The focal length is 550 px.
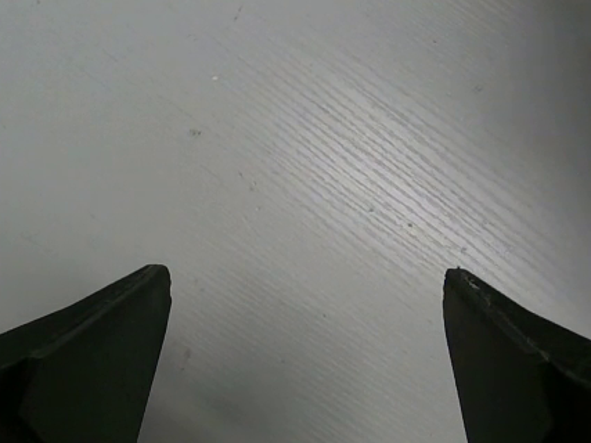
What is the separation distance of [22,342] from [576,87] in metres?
0.277

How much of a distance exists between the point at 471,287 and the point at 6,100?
23.9 centimetres

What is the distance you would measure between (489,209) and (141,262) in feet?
0.562

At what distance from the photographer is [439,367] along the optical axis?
261 millimetres

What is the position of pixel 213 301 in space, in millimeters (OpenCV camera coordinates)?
(-38, 38, 261)

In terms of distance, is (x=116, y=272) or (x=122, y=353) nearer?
(x=122, y=353)

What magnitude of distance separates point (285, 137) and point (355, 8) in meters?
0.075

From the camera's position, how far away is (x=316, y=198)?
26.5 centimetres

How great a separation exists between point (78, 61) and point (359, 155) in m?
0.144

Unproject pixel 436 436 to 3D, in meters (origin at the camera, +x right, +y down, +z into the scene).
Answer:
(0.068, 0.104, 0.259)

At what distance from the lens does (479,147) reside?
269 millimetres

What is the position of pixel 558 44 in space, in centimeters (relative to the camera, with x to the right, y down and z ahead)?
(13.7, -9.2, 27.3)

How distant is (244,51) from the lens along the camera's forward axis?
0.881ft

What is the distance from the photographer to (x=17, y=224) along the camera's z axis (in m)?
0.261

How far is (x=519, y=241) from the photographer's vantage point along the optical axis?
266 millimetres

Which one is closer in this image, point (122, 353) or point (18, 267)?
point (122, 353)

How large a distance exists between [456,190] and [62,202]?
190mm

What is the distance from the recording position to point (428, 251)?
26.5 cm

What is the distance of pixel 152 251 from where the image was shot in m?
0.262

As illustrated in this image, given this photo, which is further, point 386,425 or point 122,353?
point 386,425

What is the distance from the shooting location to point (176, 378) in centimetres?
25.8
